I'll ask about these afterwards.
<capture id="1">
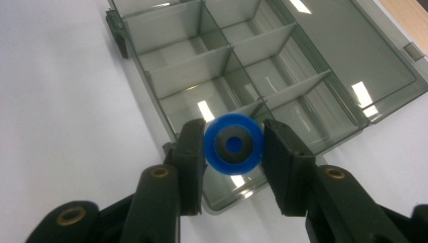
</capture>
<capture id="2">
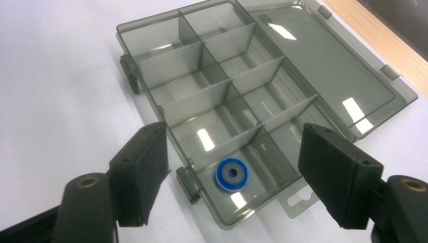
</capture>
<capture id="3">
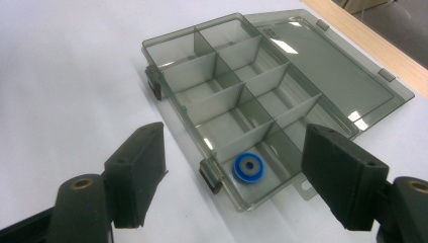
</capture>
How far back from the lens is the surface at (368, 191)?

about 6.4 cm

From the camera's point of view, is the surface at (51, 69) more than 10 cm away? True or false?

true

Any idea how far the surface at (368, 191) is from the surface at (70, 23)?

about 36.8 cm

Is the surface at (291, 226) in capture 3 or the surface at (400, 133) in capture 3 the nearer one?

the surface at (291, 226) in capture 3

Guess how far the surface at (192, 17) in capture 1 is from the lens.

about 18.4 cm

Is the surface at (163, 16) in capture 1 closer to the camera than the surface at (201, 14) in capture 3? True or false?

true

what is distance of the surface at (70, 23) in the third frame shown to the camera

about 29.6 cm

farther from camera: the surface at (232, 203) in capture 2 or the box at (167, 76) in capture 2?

the box at (167, 76) in capture 2

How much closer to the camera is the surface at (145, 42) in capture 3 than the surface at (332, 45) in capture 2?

4.8 cm

